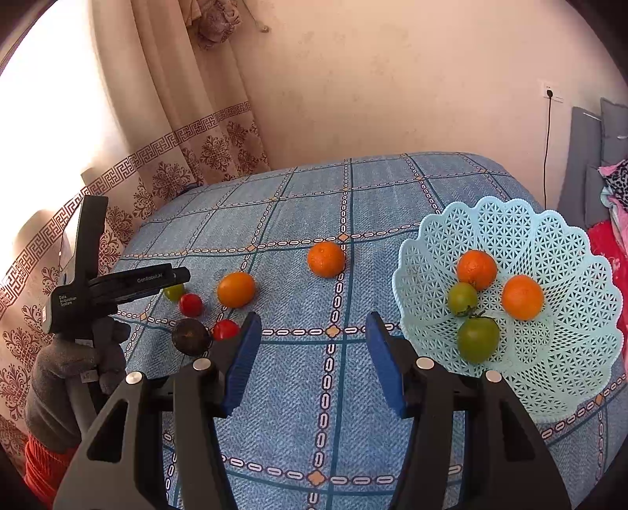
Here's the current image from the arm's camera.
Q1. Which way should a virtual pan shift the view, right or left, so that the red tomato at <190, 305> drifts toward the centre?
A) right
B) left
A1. B

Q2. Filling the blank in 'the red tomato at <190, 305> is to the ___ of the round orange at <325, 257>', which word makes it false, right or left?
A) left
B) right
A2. B

